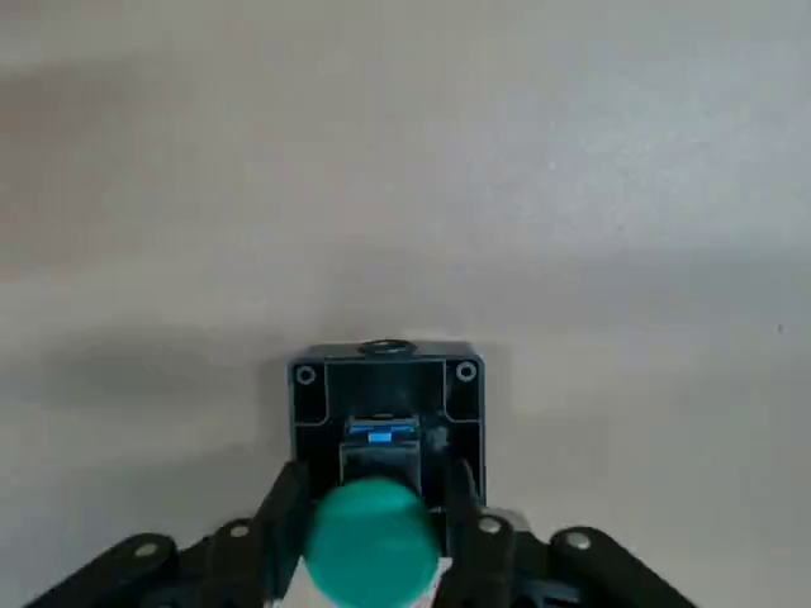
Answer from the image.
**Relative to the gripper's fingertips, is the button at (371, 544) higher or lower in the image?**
Lower.

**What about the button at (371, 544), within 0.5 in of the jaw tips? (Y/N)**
N.

